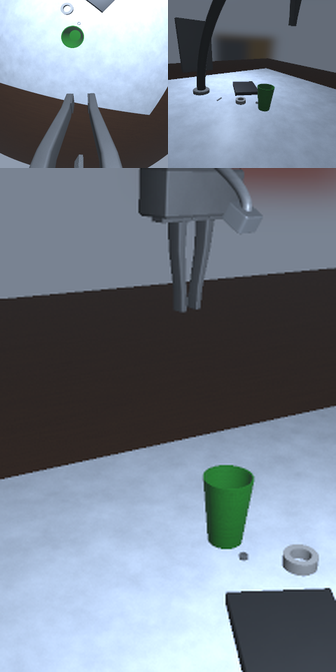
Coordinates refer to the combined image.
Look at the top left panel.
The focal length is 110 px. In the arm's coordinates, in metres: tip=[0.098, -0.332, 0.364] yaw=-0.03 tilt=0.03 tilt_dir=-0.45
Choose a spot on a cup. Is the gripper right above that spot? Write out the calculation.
Cup: pixel (72, 36)
Where the gripper would land: (82, 49)
Offset right in the image ≈ -0.044 m
Offset up in the image ≈ 0.059 m
Image right, in the arm's axes = (cos(yaw), sin(yaw)) = (cos(-0.03), sin(-0.03)) = (1.000, -0.030)
Image up, in the arm's axes = (-sin(yaw), cos(yaw)) = (0.030, 1.000)
Move = offset right × image right + offset up × image up = -0.044 × (1.000, -0.030) + 0.059 × (0.030, 1.000) = (-0.042, 0.060) m
Target = tip + move = (0.098, -0.332) + (-0.042, 0.060) = (0.056, -0.272) m
Length of the move = √((-0.042)² + 0.060²) = 0.073 m
Lined up (within 0.02 m)? 0.073 ≥ 0.02, so no
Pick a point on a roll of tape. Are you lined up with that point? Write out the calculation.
Roll of tape: pixel (64, 6)
Where the gripper would land: (82, 49)
Offset right in the image ≈ -0.073 m
Offset up in the image ≈ 0.198 m
Image right, in the arm's axes = (cos(yaw), sin(yaw)) = (cos(-0.03), sin(-0.03)) = (1.000, -0.030)
Image up, in the arm's axes = (-sin(yaw), cos(yaw)) = (0.030, 1.000)
Move = offset right × image right + offset up × image up = -0.073 × (1.000, -0.030) + 0.198 × (0.030, 1.000) = (-0.067, 0.200) m
Target = tip + move = (0.098, -0.332) + (-0.067, 0.200) = (0.031, -0.132) m
Length of the move = √((-0.067)² + 0.200²) = 0.211 m
Lined up (within 0.02 m)? 0.211 ≥ 0.02, so no
